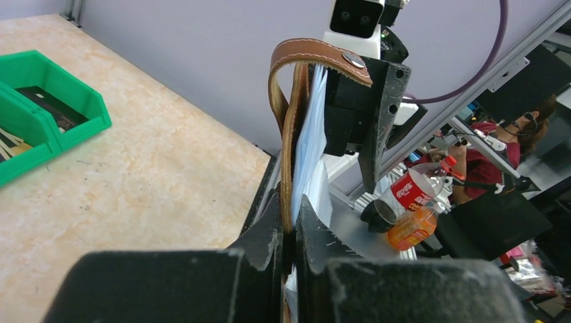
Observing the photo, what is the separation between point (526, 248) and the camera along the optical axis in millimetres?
3393

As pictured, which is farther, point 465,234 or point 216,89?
point 465,234

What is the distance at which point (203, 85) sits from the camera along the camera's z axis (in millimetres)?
894

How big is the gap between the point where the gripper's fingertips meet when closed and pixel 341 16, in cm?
19.4

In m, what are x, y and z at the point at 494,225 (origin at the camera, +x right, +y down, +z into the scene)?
(1.684, 0.524, 2.372)

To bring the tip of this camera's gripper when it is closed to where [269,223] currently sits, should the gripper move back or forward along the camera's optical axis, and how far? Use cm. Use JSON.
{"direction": "back", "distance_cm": 4.9}

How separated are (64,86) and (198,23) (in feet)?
1.257

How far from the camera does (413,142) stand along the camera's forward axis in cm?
87.2

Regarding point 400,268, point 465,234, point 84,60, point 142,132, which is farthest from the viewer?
point 465,234

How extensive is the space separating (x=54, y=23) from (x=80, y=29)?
10.5 centimetres

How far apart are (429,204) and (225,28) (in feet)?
2.604

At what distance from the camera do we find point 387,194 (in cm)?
91.4

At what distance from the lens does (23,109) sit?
45.6 cm

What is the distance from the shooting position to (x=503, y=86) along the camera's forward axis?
848 mm

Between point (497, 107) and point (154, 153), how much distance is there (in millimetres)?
970

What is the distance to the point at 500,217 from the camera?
2357 mm

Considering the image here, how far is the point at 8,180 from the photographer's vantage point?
0.421 meters

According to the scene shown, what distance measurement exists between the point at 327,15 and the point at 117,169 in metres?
0.607

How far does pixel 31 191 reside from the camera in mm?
457

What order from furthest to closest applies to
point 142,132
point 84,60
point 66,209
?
point 84,60 > point 142,132 > point 66,209

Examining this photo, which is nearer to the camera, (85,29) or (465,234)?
(85,29)

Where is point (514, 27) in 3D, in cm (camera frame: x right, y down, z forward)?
(53.9, -32.3, 69.1)

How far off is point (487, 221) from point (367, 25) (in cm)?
272.8

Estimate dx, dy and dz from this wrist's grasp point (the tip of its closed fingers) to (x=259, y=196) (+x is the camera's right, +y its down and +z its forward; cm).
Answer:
(-8.0, 7.3, 61.1)

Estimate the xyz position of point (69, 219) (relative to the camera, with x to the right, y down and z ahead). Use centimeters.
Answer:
(-35.4, 9.3, 46.0)

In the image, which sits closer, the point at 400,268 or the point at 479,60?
the point at 400,268

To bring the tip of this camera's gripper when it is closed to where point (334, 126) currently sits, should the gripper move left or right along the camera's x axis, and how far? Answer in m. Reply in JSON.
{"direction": "right", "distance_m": 0.043}
